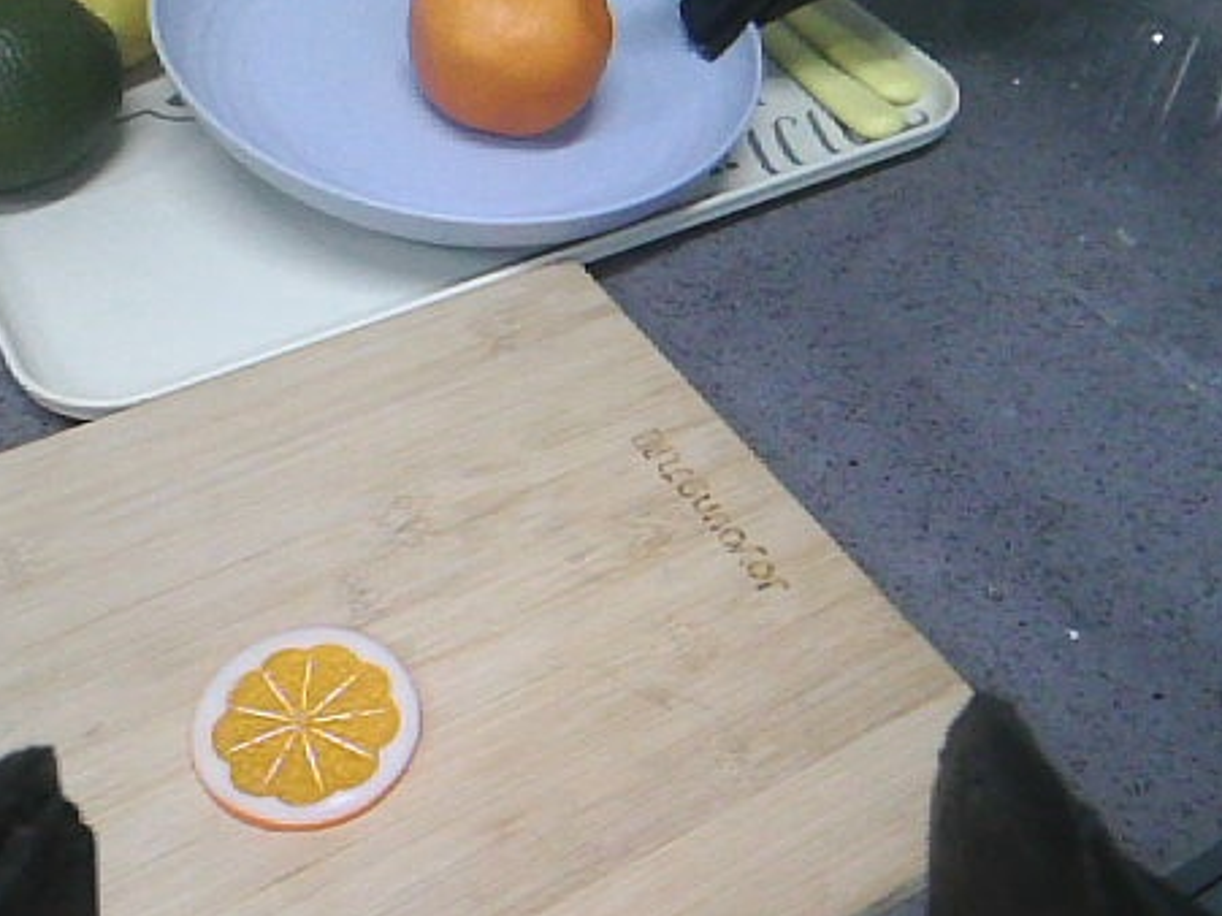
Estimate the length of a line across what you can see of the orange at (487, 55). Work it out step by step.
True span ≈ 7.1 cm
Endpoints: (413, 55), (608, 55)
Span in pixels = 608 − 413 = 195 px
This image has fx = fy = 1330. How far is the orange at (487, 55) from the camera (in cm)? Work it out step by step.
Depth = focal length × true span / span in pixels = 1330 × 7.1 / 195 = 48.4 cm
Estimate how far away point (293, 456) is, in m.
0.398
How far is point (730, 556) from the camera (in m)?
0.376
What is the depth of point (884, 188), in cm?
50.6
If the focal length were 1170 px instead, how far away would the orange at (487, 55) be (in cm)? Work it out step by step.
Depth = focal length × true span / span in pixels = 1170 × 7.1 / 195 = 42.6 cm
